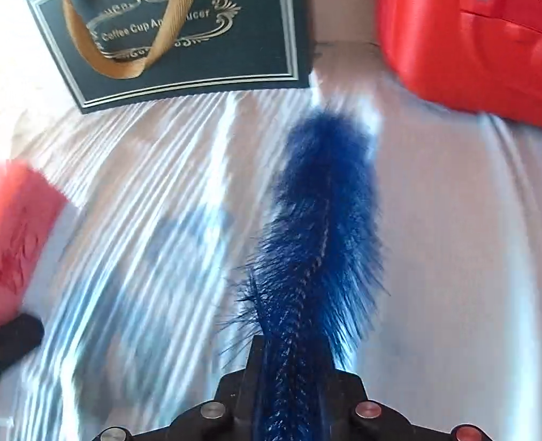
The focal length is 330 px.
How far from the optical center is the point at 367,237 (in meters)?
0.167

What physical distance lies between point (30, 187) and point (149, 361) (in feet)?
0.490

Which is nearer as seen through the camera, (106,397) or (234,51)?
(106,397)

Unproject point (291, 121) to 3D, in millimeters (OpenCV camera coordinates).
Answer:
(14, -71, 230)

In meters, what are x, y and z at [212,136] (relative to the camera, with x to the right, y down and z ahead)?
(-0.042, -0.061, 0.233)

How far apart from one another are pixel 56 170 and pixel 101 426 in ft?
0.730

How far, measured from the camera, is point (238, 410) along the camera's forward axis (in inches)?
2.76

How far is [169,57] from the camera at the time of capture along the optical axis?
0.240 m

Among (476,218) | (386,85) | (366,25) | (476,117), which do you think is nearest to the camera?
(476,218)

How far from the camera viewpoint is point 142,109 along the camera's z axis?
277 mm

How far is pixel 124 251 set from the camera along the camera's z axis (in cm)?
18.7

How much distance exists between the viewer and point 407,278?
0.158 m

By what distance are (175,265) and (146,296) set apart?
0.94 inches

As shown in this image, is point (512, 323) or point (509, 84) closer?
point (512, 323)

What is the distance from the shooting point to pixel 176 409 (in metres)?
0.134

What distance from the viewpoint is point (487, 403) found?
0.113m

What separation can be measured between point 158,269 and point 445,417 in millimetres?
167
